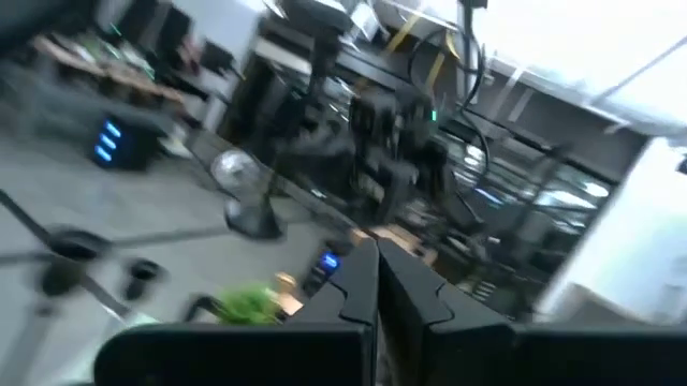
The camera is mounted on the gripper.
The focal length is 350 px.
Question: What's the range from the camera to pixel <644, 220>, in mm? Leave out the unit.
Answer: 3327

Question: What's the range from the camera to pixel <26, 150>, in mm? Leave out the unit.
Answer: 2906

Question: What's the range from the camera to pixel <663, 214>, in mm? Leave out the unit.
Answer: 3270

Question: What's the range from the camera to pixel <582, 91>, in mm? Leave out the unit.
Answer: 3539

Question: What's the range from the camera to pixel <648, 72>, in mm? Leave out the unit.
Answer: 3052

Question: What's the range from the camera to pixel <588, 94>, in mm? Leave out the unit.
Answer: 3542

